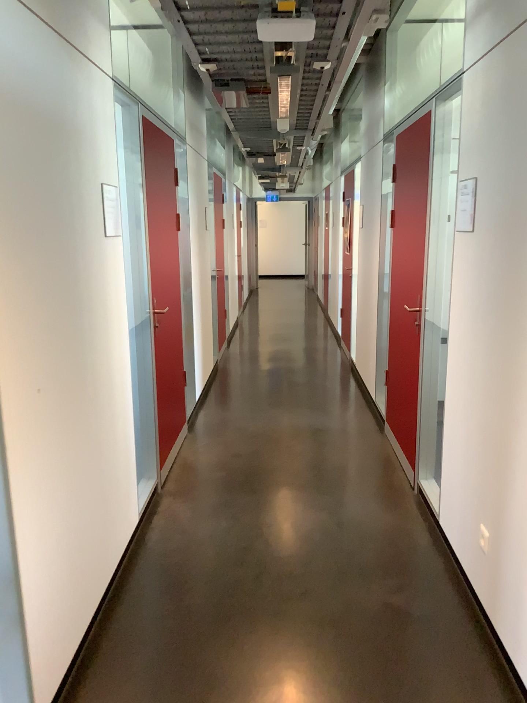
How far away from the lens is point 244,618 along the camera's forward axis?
233 centimetres

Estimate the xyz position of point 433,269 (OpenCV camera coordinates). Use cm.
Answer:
(93, -41, 320)

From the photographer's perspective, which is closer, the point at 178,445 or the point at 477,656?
the point at 477,656

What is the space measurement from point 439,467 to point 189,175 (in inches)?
121

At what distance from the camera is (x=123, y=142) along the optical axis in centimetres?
279

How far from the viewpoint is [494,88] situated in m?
2.06

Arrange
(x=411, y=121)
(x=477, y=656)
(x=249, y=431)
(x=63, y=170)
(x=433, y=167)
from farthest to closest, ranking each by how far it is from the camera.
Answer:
(x=249, y=431) > (x=411, y=121) > (x=433, y=167) > (x=477, y=656) > (x=63, y=170)

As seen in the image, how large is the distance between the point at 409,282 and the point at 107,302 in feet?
6.72

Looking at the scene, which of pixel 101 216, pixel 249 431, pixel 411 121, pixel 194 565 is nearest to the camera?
pixel 101 216

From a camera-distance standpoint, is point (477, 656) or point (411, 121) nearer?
point (477, 656)

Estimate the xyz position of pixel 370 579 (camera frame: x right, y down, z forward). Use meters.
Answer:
(0.47, 1.03, 2.56)

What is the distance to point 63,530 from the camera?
1.90m

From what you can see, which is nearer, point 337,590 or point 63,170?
point 63,170

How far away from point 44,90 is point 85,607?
176 centimetres

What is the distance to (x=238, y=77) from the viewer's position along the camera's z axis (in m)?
3.08

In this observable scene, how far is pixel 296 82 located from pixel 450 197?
1124mm

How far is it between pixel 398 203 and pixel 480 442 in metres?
2.07

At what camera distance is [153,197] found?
3.44 m

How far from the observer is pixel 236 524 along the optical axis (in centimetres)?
306

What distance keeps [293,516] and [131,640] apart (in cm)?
114

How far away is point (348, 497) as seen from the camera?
334cm

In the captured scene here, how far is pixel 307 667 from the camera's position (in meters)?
2.07

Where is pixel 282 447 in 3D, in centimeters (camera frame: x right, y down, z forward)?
(14, 73, 410)
